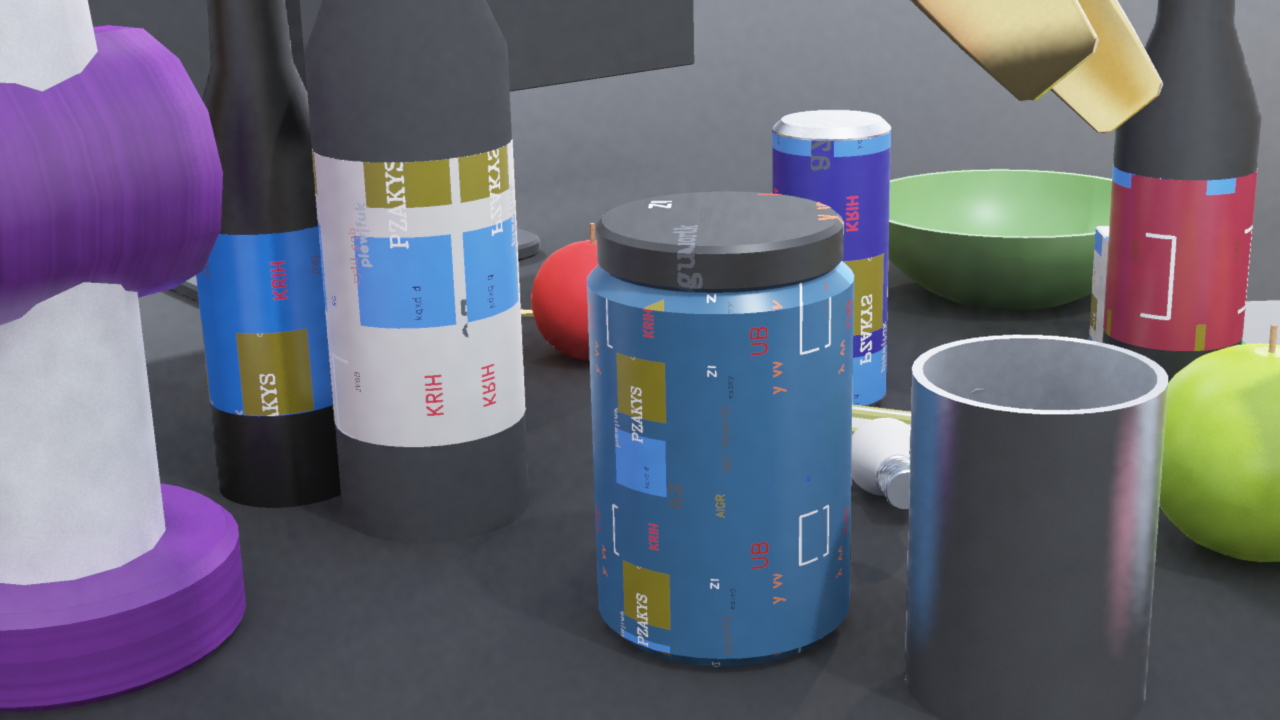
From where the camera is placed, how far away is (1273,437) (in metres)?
0.598

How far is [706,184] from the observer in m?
1.284

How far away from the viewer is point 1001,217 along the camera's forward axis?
3.437ft

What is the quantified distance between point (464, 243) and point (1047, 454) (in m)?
0.245

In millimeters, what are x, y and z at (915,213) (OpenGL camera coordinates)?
(165, 88, -1037)

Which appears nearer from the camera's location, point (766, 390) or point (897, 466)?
point (766, 390)

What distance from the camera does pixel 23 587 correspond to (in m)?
0.561

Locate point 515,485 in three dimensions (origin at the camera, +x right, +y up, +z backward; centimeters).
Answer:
(-5.0, -5.0, -68.9)

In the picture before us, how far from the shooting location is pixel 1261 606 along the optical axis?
1.980ft

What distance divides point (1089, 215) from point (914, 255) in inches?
5.97

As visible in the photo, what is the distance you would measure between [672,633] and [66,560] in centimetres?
19.9

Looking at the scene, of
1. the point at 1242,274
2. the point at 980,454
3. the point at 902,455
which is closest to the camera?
the point at 980,454

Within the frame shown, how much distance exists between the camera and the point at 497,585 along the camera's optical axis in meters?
0.635

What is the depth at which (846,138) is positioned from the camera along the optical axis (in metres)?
0.755

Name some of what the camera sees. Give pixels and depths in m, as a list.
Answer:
- mug [1032, 528]: 0.500 m
- bulb [883, 460]: 0.684 m

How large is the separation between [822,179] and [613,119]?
813mm

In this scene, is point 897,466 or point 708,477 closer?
point 708,477

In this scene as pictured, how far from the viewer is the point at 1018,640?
20.17 inches
